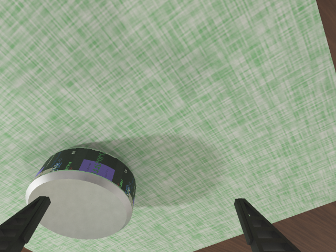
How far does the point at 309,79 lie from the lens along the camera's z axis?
0.492ft

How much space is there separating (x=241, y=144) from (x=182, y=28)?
10.4 centimetres

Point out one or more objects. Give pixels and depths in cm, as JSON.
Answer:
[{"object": "can", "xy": [84, 193], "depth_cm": 16.0}]

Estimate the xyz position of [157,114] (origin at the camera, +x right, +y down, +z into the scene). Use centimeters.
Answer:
(-0.8, -0.9, 16.4)

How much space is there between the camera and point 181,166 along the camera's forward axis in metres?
0.193

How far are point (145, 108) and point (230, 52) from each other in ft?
0.234

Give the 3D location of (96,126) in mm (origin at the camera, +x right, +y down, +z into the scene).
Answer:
(-57, 0, 170)

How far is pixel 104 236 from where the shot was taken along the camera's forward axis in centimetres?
19.0

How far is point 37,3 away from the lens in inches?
4.89

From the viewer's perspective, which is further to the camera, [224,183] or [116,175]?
[224,183]

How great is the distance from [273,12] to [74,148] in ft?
0.559

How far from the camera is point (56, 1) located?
0.124 meters

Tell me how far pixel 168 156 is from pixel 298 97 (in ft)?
0.363

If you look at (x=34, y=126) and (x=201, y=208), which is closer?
(x=34, y=126)

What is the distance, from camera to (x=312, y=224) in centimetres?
24.2

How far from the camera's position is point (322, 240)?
25.9 centimetres

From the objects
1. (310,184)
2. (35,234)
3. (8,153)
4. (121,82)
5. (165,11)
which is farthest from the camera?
(35,234)

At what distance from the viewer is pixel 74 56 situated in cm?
14.1
